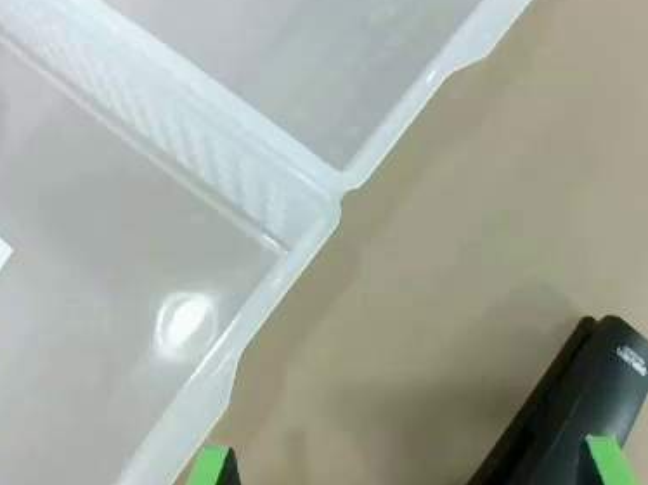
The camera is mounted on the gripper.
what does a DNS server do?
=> It translates domain names into IP addresses.
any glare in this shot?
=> Yes, there's a bright reflected spot toward the lower left.
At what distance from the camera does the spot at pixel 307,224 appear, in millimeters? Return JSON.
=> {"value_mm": 219}
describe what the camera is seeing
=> A translucent divided container sits on a tan surface, with a black object bearing white lettering at the lower right and green-tipped gripper fingers along the bottom edge.
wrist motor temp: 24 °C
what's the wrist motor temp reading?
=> The wrist motor is at 24 °C.
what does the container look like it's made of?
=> It looks like translucent plastic.
